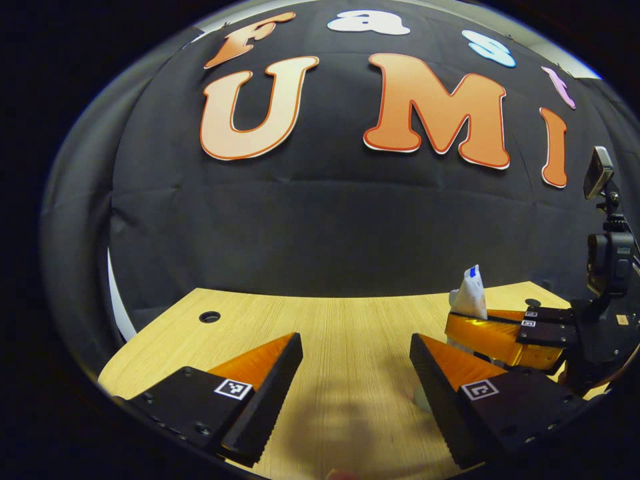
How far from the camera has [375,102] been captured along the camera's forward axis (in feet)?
1.215

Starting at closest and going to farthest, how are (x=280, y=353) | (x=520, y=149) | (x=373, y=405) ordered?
(x=280, y=353)
(x=373, y=405)
(x=520, y=149)

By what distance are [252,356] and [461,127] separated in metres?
0.581

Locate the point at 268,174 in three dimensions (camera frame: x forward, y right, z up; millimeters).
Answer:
(446, -119, 164)

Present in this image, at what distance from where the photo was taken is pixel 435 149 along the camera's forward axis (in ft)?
1.264

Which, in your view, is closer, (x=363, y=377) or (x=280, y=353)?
(x=280, y=353)

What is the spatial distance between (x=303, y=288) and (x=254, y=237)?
188mm

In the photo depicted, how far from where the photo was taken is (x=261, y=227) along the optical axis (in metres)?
0.480

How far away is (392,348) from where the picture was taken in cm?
33.3

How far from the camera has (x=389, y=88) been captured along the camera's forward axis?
0.347 meters

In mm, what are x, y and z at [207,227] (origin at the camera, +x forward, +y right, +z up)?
(484, -286, 36)

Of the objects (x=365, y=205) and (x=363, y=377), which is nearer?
(x=363, y=377)

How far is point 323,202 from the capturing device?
0.456 metres

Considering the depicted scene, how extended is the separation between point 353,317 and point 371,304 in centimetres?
7.4

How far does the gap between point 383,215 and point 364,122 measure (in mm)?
242

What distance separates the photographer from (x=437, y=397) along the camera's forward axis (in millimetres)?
67

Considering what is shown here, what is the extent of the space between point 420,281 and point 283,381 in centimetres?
48.9

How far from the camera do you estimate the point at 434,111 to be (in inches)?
13.75

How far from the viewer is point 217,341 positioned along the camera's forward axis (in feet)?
1.134

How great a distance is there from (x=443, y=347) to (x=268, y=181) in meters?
0.457

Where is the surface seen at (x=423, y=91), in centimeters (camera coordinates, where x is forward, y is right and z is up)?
(33.5, 21.4, 39.5)

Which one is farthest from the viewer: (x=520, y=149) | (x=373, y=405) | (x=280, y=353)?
(x=520, y=149)

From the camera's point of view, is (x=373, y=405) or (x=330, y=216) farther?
(x=330, y=216)
